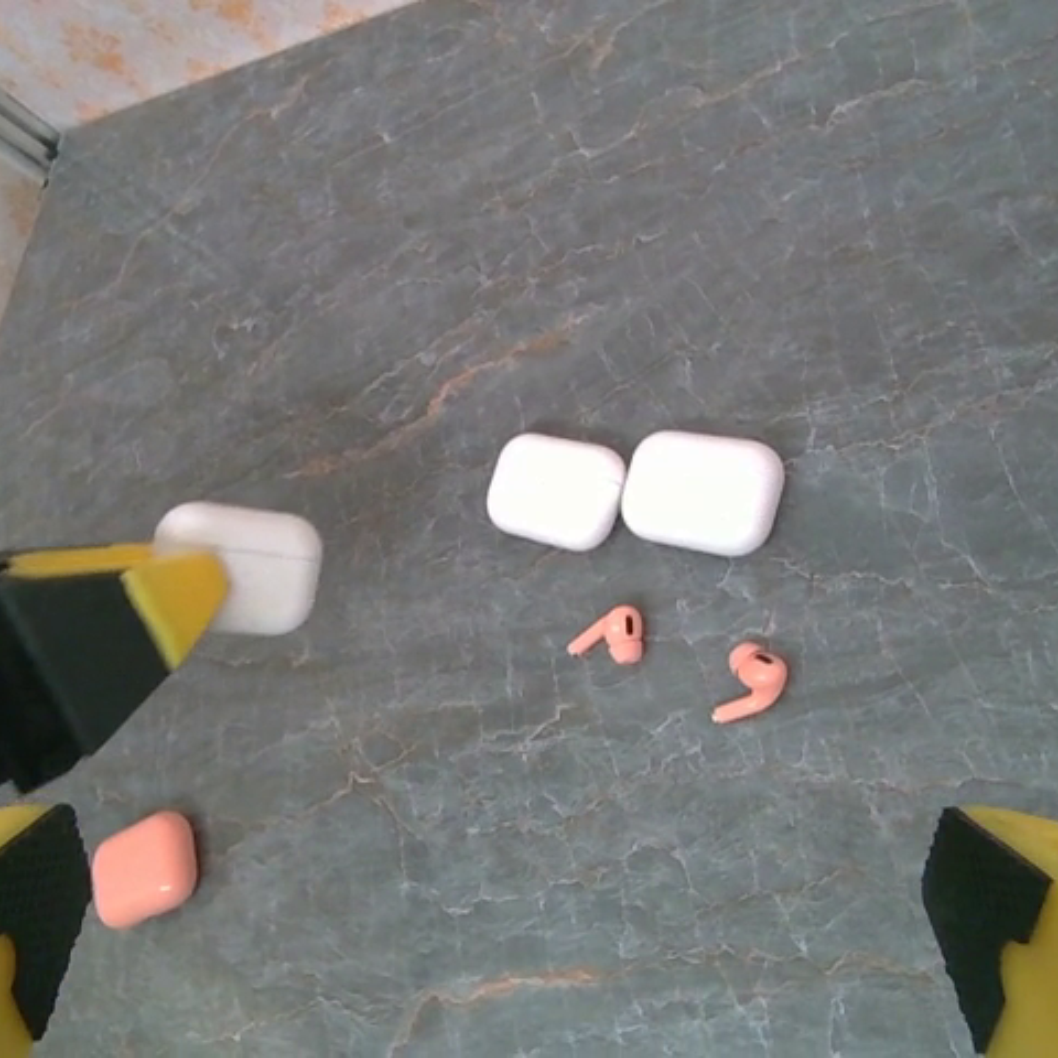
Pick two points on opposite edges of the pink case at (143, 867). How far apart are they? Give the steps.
Physical size: about 4.5 cm
Opposite edges: (124, 828), (165, 911)
Size in pixels = sqrt((165 - 124)^2 + (911 - 828)^2) = 93 px
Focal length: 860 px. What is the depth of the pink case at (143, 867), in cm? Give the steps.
Distance = focal length * physical size / size in pixels = 860 * 4.5 / 93 = 41.6 cm
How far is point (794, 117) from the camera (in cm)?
37.3
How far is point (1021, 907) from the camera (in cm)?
7.7
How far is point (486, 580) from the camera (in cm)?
38.1
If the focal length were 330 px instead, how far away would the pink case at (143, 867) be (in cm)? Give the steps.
Distance = focal length * physical size / size in pixels = 330 * 4.5 / 93 = 16.0 cm
